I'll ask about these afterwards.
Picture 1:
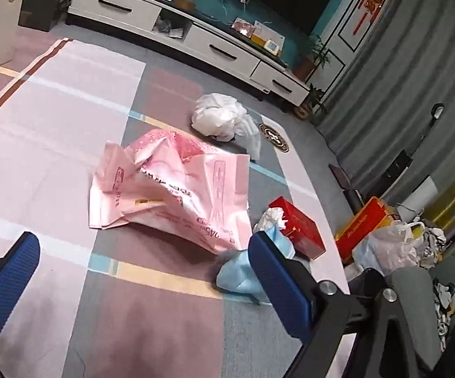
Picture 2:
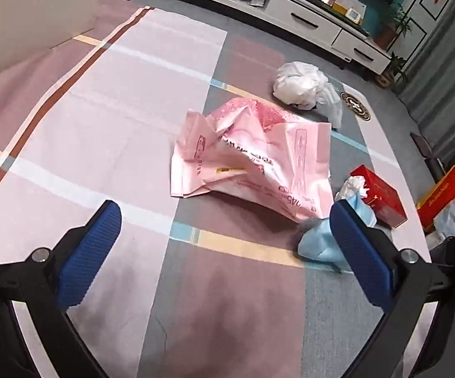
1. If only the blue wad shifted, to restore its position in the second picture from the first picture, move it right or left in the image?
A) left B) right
B)
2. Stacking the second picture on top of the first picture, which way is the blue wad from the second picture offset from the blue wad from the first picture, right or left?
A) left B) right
B)
